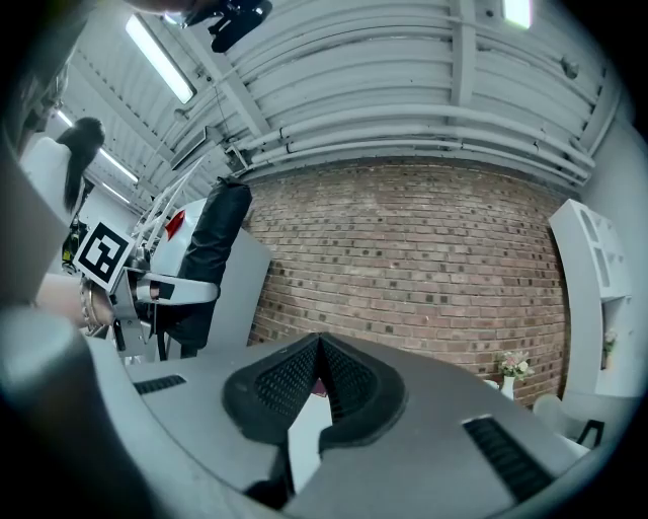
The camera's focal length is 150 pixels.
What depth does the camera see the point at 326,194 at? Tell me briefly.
1190 mm.

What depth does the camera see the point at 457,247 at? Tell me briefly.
724 mm.

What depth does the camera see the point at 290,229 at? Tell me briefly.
1158 mm.

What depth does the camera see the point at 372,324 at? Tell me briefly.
730 mm.

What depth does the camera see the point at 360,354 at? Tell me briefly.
77 mm.

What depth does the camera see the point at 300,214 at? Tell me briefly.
1189 mm.

